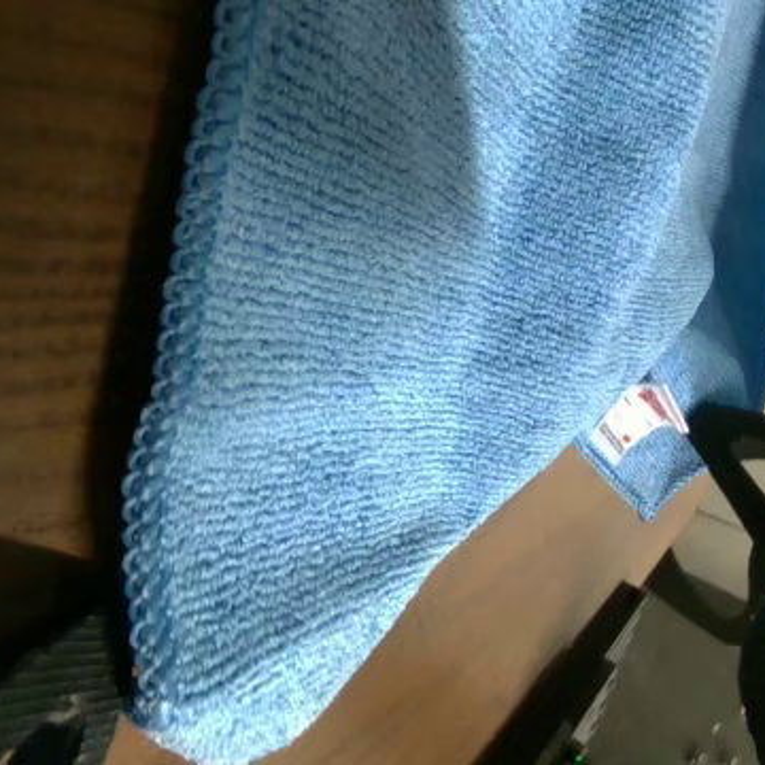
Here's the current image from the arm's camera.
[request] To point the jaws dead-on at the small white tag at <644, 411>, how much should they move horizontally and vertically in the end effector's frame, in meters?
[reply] Right 0.078 meters; down 0.044 meters.
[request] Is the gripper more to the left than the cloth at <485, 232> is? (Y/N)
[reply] Y.
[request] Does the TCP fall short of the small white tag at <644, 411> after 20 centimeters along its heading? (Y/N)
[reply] N.
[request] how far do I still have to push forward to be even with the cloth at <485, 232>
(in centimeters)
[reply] 5.2 centimeters.
